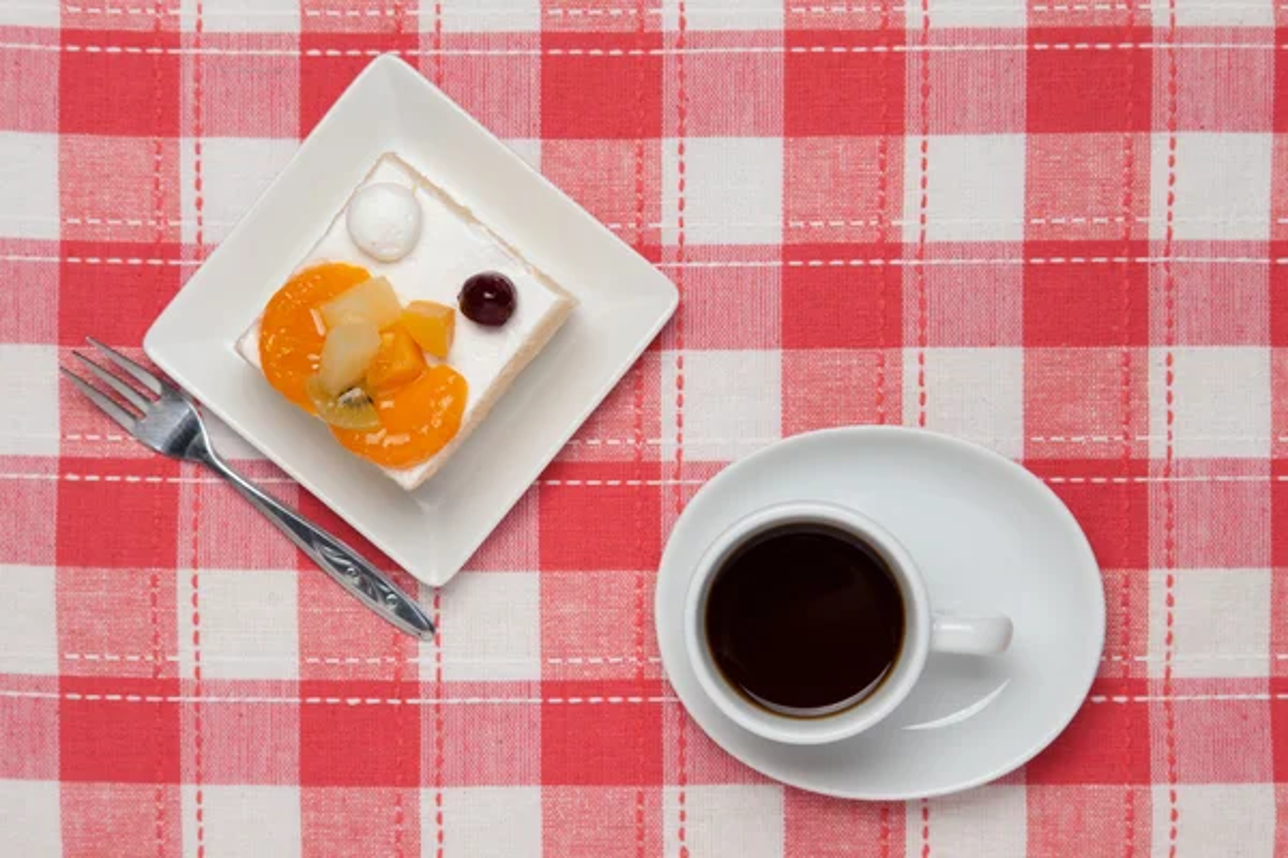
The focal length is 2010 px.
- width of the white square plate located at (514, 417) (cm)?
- Approx. 12.5 centimetres.
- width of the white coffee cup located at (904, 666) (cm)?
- Approx. 7.0 centimetres.
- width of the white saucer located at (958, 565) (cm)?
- Approx. 13.6 centimetres.
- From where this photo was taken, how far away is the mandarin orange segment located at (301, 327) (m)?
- Approx. 0.610 metres.
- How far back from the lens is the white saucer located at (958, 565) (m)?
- Approx. 0.628 metres.
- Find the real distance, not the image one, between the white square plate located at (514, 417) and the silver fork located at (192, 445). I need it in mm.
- Approx. 104 millimetres.
